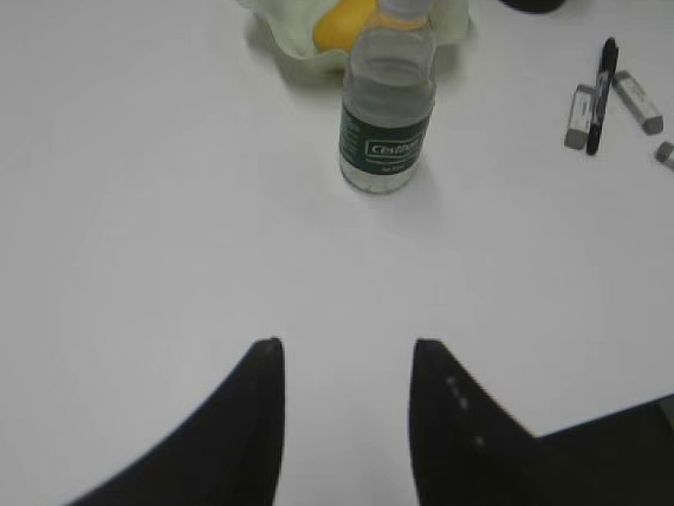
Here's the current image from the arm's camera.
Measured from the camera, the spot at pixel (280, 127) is 47.1 cm away.
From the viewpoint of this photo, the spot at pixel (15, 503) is 32.5 cm away.
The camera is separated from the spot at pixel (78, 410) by 35.1 cm.
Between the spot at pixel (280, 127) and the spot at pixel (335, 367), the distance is 20.5 cm.
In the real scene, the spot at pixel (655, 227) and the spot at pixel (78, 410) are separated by 42.3 cm, point to point.
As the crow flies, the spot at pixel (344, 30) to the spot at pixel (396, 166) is 13.8 cm.
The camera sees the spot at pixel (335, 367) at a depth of 37.5 cm.
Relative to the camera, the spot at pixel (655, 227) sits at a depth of 44.8 cm.
